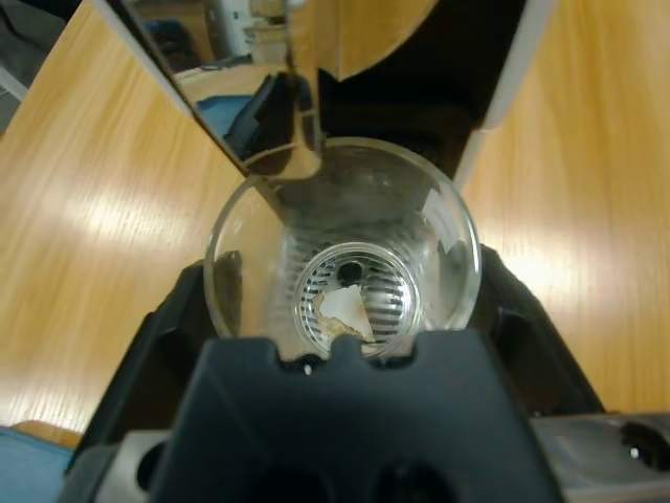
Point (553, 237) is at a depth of 19.0 centimeters.
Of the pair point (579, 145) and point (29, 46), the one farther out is point (29, 46).
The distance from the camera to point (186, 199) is 23.5 centimeters.
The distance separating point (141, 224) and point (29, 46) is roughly 241.0 centimeters.
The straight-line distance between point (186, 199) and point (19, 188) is 16.9 centimeters.
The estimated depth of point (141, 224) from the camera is 23.4 centimeters.
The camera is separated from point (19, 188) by 26.3 centimeters.
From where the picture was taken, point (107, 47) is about 30.3 centimeters away.
